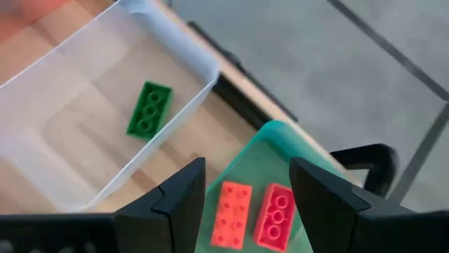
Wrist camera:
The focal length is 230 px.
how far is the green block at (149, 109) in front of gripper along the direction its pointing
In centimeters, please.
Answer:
14.5 cm more.
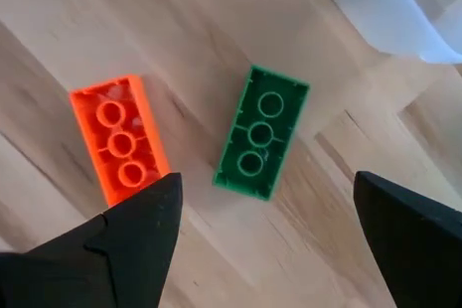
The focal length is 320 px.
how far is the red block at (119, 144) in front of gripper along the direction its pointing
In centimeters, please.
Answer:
5.5 cm more.
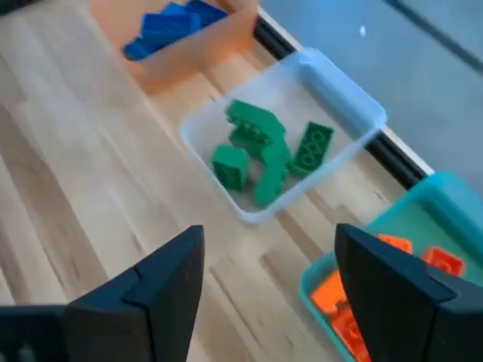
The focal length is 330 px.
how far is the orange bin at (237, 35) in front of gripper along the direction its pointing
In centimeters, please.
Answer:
37.1 cm more.
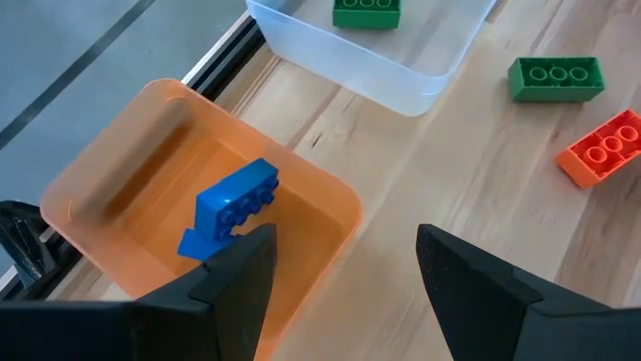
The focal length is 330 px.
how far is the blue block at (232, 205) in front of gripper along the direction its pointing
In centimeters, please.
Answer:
10.0 cm more.
